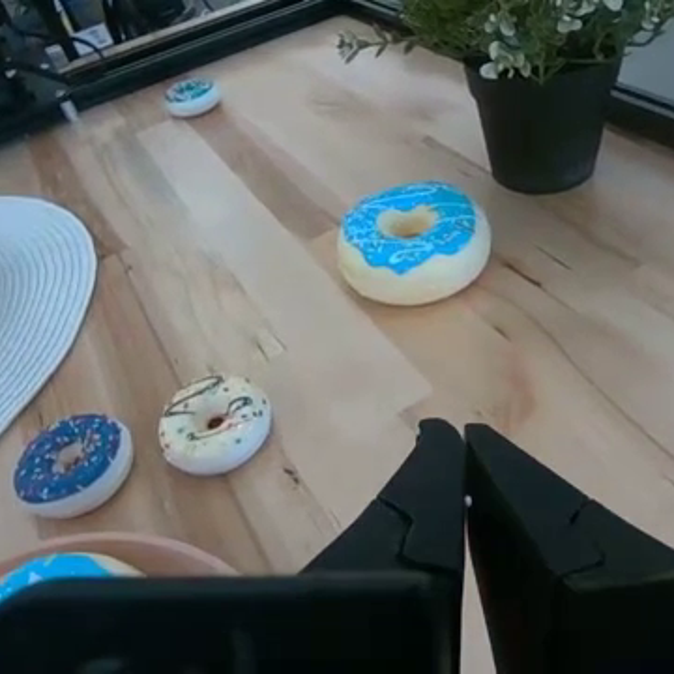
(1) Would you mind estimating how wide the tiny white-iced donut at (216,422) is? (Unit: meters) A rough figure will do. Digits only.
Solution: 0.05
(2) Which of the tiny white-iced donut at (216,422) and the plant pot at (540,118) is at the front, depth-wise?
Solution: tiny white-iced donut
(3) Using depth, how far is the plant pot at (540,118) from the tiny blue donut at (77,457)? (Unit: meters) A rough figure will do. Digits only.
Solution: 0.28
